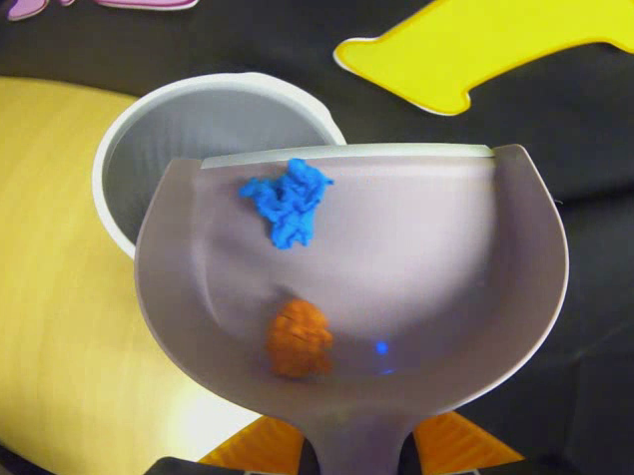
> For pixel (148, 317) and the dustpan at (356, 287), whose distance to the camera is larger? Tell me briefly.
Looks like the dustpan at (356, 287).
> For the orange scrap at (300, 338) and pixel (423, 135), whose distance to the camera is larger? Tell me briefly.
Looks like pixel (423, 135).
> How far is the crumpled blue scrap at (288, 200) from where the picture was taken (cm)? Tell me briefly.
Close to 16.9 centimetres.
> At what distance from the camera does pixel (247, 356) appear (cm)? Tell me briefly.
14.8 centimetres.
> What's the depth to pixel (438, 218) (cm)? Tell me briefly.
Approximately 16.2 centimetres.
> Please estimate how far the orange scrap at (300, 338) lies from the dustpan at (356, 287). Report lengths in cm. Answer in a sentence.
They're about 4.1 centimetres apart.
